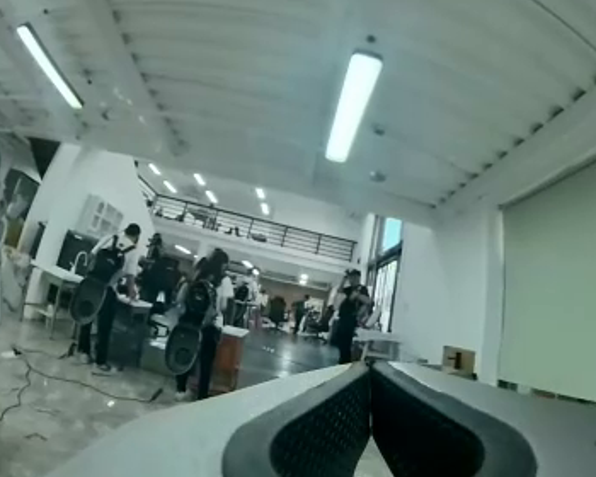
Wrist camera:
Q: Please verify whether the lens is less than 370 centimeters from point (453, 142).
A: Yes.
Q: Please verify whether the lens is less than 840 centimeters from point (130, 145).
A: Yes.
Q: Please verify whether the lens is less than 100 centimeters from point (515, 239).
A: No.
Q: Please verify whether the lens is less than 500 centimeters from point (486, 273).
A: Yes.
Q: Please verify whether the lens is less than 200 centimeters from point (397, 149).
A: No.
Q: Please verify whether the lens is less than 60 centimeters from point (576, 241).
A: No.
